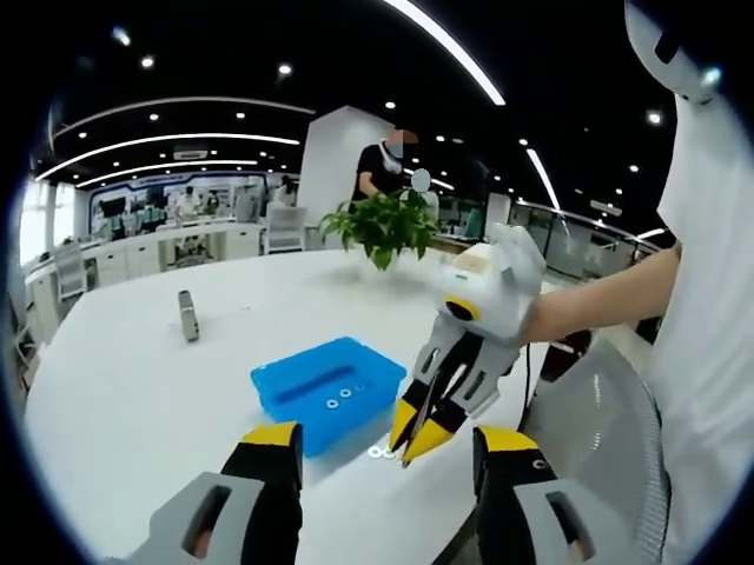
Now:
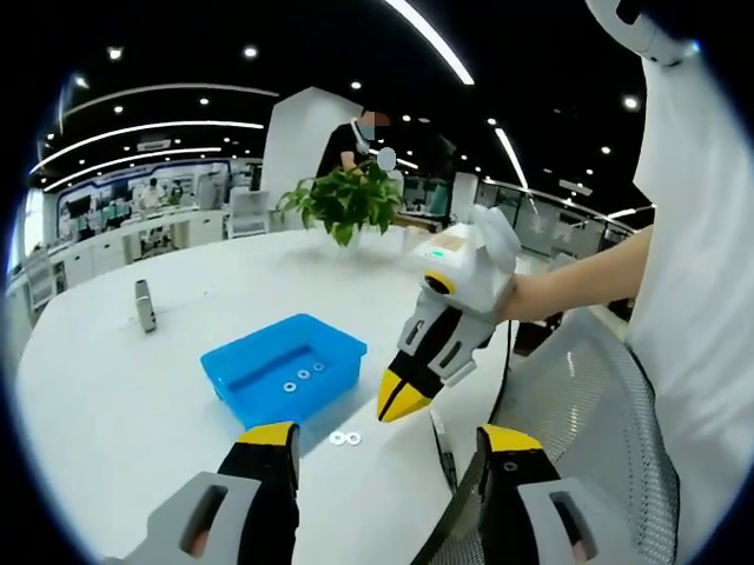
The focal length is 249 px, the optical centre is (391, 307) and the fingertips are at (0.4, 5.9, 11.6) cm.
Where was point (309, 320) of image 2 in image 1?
[352, 343]
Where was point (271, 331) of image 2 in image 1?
[317, 351]
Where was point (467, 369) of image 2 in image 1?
[491, 399]
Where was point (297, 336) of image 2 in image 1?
[341, 356]
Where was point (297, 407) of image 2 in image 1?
[338, 423]
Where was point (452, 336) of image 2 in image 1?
[475, 365]
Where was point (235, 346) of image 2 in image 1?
[283, 363]
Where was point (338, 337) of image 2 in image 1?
[379, 360]
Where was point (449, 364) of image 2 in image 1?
[473, 396]
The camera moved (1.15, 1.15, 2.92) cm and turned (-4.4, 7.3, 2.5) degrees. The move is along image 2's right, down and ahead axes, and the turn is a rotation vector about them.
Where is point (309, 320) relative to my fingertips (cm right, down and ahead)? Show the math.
Same point in image 1: (352, 343)
Lens distortion: too large to triangulate
Depth by eye ≈ 33.1 cm
Right of the camera ≈ -11.4 cm
Down from the camera ≈ 1.9 cm
Offset = (right, down, depth) - fingertips = (-11.4, 1.9, 33.1) - (0.4, 5.9, 11.6) = (-11.8, -4.0, 21.5) cm
Would closing now pinch that exact spot? no
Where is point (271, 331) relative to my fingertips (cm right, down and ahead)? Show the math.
Same point in image 1: (317, 351)
Lens distortion: too large to triangulate
Depth by eye ≈ 29.2 cm
Right of the camera ≈ -15.4 cm
Down from the camera ≈ 3.1 cm
Offset = (right, down, depth) - fingertips = (-15.4, 3.1, 29.2) - (0.4, 5.9, 11.6) = (-15.8, -2.8, 17.6) cm
Would closing now pinch that exact spot? no
